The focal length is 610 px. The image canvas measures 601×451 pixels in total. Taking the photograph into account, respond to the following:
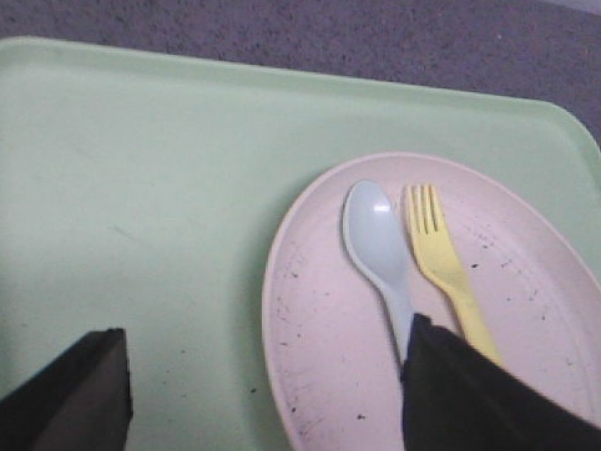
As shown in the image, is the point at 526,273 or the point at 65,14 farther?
the point at 526,273

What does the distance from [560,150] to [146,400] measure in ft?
1.067

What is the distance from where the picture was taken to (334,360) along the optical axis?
267 millimetres

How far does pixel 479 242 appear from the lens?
34.2 centimetres

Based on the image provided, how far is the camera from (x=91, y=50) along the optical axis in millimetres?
269

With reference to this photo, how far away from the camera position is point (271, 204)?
0.292 metres

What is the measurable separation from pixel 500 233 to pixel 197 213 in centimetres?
17.2

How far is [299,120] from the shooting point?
32.5cm

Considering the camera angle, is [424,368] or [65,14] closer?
[424,368]

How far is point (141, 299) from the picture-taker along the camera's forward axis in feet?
0.793

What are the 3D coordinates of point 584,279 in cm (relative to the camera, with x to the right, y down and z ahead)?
(14.8, 2.8, 33.1)

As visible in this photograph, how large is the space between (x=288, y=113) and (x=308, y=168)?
1.30 inches

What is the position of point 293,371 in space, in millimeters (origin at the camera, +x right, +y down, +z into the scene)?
(-3, 61, 256)

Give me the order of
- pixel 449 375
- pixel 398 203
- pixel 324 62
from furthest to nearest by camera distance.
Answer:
1. pixel 324 62
2. pixel 398 203
3. pixel 449 375

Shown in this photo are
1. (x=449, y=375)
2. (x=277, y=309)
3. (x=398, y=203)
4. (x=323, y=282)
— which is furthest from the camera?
(x=398, y=203)

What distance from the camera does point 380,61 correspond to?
0.385m

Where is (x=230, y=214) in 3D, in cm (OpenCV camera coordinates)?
(-3.2, -0.5, 27.9)

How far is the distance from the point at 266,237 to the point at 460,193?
0.382 ft

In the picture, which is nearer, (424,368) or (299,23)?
(424,368)

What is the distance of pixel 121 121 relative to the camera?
0.274m

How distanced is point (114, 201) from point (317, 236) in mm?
93

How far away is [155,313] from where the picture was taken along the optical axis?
0.242 meters

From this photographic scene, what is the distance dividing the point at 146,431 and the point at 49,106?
5.62 inches
